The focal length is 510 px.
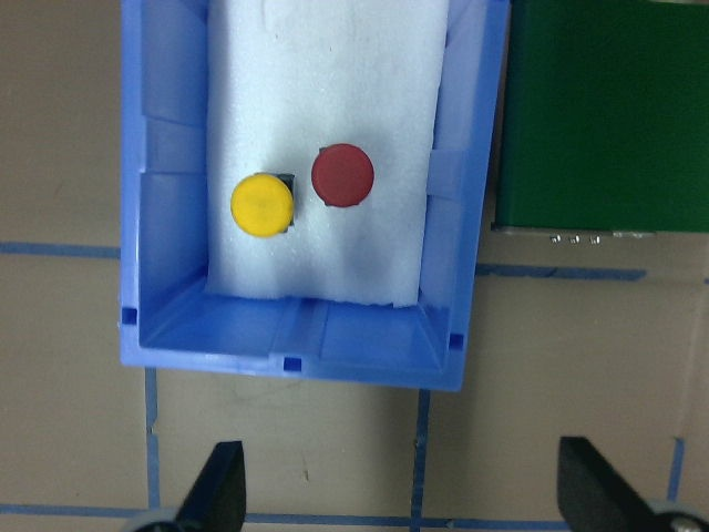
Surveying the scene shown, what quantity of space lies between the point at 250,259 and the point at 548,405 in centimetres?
29.2

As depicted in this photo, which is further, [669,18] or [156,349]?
[669,18]

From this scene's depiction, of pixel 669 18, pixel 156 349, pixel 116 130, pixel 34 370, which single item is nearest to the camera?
pixel 156 349

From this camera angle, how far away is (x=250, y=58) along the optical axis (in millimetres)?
372

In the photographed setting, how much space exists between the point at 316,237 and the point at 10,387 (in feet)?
0.992

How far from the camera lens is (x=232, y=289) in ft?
1.320

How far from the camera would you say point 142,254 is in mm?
294

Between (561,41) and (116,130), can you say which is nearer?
(561,41)

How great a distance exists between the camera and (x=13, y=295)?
0.431 metres

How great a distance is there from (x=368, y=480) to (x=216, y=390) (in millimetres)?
160

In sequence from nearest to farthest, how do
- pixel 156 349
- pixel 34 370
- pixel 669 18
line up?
pixel 156 349 < pixel 669 18 < pixel 34 370

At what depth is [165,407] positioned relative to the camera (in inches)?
17.82

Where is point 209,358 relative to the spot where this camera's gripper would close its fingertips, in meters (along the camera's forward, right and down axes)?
(0.140, -0.099, -0.005)

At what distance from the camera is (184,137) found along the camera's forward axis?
1.115 feet

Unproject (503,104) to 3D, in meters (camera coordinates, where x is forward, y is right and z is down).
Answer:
(0.358, 0.102, -0.114)

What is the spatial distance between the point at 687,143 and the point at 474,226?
0.181 metres

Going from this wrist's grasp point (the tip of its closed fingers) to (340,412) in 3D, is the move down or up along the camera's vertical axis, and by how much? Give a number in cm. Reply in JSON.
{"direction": "down", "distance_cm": 7.2}

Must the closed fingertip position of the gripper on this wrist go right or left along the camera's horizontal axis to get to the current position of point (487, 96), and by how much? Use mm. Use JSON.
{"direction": "right", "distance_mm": 59}

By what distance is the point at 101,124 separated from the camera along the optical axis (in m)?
0.408

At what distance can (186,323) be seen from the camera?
0.342 metres

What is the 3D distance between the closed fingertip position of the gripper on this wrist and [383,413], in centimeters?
30.8

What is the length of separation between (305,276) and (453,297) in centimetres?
14.2

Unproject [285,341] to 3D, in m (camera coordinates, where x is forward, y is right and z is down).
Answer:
(0.324, -0.045, 0.047)

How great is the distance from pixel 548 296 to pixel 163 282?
311mm

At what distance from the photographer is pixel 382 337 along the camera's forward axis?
352 millimetres

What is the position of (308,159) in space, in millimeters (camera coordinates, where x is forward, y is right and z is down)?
(386, -37, -82)
